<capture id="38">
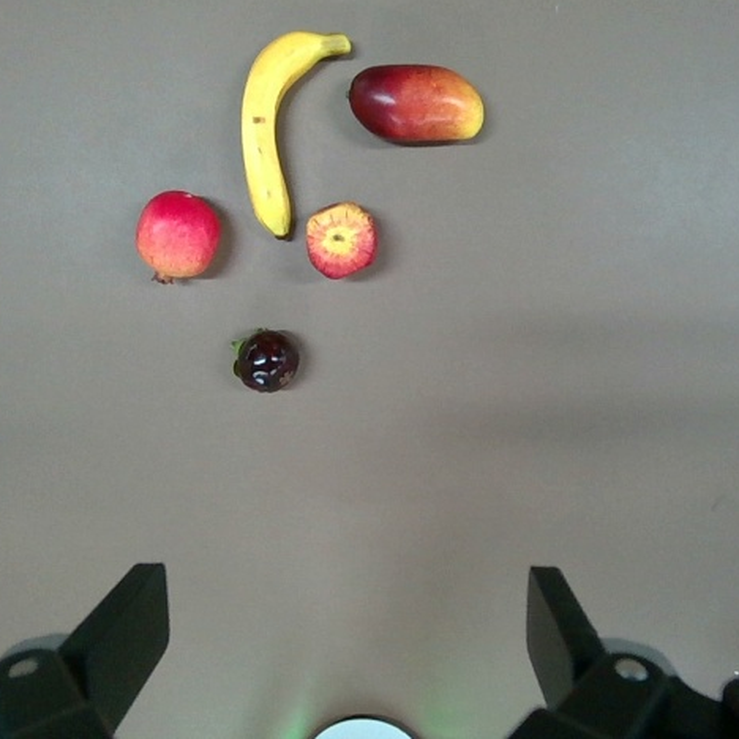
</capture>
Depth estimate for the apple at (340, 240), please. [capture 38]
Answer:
I'd say 54.7 cm.
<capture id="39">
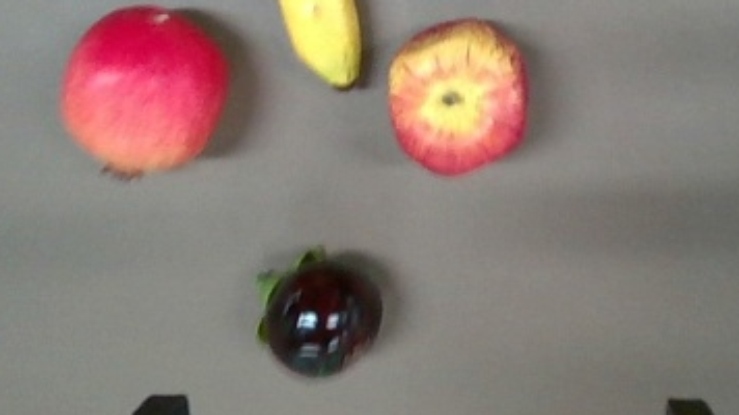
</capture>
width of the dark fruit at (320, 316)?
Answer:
5.8 cm, roughly.
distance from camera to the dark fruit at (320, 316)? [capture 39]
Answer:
About 40.0 cm from the camera.
